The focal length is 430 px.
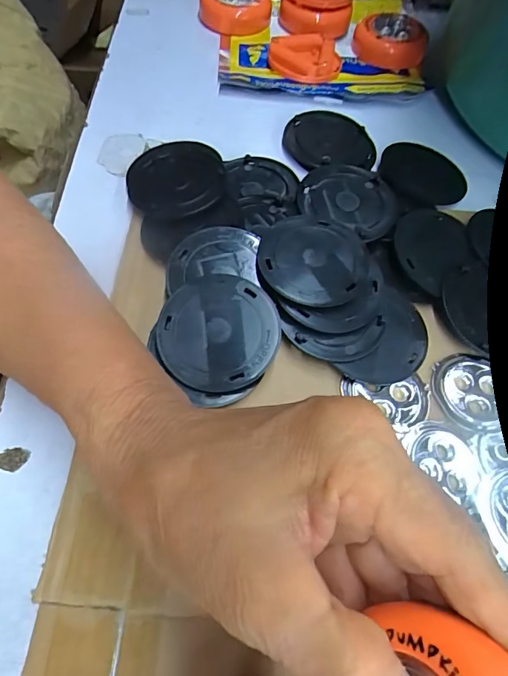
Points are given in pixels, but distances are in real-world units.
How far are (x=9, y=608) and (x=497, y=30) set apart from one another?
1.497ft

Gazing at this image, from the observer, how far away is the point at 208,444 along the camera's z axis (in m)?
0.129

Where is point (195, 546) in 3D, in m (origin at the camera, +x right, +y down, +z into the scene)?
(-0.016, 0.057, 0.117)

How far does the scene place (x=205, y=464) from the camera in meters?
0.125

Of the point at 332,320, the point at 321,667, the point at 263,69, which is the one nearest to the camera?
the point at 321,667

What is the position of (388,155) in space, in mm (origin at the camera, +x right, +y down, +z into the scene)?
(104, -142, 330)

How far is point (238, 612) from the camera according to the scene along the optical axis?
109 millimetres

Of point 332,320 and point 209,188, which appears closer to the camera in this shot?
point 332,320

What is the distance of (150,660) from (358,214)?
266mm

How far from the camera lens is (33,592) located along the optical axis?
0.187 metres

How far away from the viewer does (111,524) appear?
0.199 m

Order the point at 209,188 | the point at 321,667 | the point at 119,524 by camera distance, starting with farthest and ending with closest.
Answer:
the point at 209,188 → the point at 119,524 → the point at 321,667

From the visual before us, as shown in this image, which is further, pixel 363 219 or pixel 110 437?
pixel 363 219

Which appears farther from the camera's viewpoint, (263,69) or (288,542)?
(263,69)

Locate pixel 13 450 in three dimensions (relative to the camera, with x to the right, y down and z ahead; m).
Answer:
(-0.121, 0.057, 0.214)

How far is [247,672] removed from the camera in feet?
0.584

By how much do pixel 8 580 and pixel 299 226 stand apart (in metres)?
0.236

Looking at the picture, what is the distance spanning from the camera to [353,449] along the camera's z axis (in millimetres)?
120

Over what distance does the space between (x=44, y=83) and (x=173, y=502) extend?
2.385 ft

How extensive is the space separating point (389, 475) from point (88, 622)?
0.491ft

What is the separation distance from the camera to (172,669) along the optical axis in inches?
6.97

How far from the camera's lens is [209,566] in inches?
4.45

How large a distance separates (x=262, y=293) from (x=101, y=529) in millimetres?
143
